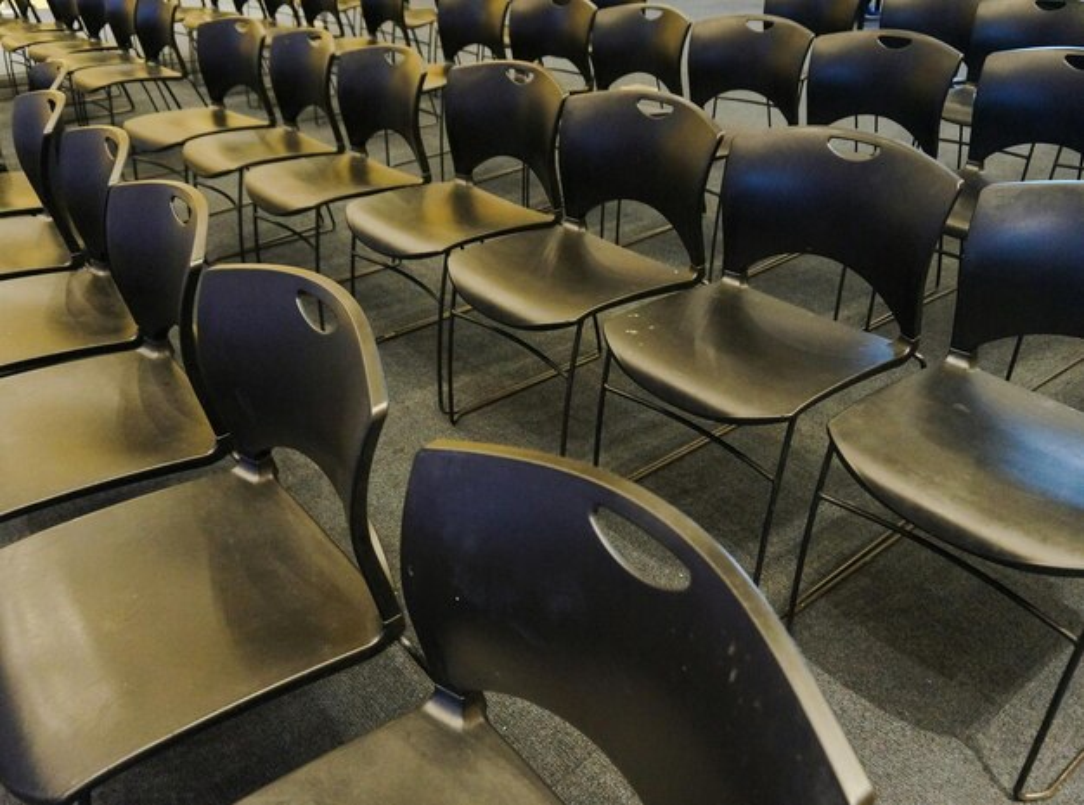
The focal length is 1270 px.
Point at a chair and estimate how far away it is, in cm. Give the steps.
Position in the image: (766, 331)
Opposite edges: (596, 459), (908, 148)
Apparent size = sqrt((908 - 596)^2 + (459 - 148)^2) = 441 px
Physical size: about 69.3 cm
Distance = focal length * physical size / apparent size = 1270 * 69.3 / 441 = 199.6 cm
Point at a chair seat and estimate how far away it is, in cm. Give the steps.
Position in the image: (743, 354)
Opposite edges: (608, 343), (899, 360)
Apparent size = sqrt((899 - 608)^2 + (360 - 343)^2) = 291 px
Physical size: about 45.5 cm
Distance = focal length * physical size / apparent size = 1270 * 45.5 / 291 = 198.6 cm
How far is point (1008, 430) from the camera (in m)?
1.796
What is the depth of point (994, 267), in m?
1.862
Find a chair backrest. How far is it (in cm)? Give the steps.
Position in the image: (296, 383)
Opposite edges: (234, 265), (400, 615)
Apparent size = sqrt((400 - 234)^2 + (615 - 265)^2) = 387 px
Physical size: about 47.9 cm
Distance = focal length * physical size / apparent size = 1270 * 47.9 / 387 = 157.2 cm
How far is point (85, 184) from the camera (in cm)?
224.9
